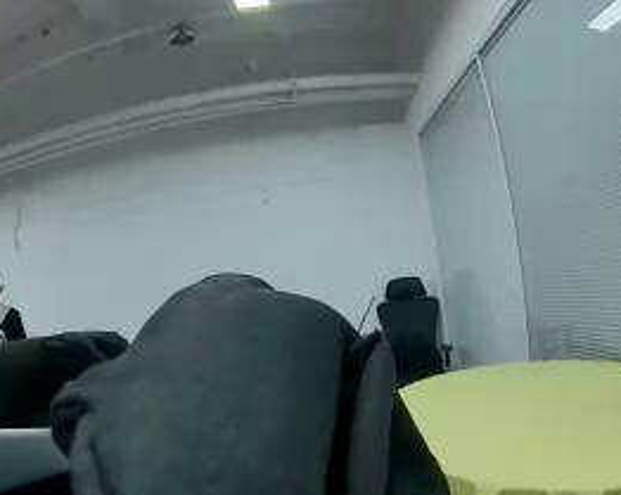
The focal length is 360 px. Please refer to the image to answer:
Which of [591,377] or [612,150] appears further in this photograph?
[612,150]

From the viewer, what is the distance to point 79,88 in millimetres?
2993

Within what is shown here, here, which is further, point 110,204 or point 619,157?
point 110,204

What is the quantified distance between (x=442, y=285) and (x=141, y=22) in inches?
127.30

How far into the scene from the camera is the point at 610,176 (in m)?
1.124

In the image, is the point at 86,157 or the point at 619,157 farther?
the point at 86,157

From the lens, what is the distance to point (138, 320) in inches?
118.53

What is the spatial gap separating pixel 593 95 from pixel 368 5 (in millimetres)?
2134

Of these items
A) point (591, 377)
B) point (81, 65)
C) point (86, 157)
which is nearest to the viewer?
point (591, 377)

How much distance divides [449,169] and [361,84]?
3.268ft

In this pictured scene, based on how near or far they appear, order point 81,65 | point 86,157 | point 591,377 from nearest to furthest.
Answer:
point 591,377
point 81,65
point 86,157

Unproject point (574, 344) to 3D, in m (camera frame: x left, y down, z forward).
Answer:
(-1.186, 0.389, 1.324)

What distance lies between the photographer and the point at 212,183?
327.6 centimetres

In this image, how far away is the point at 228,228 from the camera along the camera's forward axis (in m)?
3.188

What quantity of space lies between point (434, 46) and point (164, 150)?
8.115ft

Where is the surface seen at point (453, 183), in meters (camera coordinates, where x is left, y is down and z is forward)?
(-1.019, -0.486, 2.498)

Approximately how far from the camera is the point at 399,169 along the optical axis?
3231mm

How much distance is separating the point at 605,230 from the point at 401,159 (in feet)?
7.306

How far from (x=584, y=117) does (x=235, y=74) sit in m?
2.842

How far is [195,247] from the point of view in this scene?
3.155m

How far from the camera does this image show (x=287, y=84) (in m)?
2.796

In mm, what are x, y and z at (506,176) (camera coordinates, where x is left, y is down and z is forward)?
(-1060, -425, 1840)

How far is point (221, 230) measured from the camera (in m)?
3.184
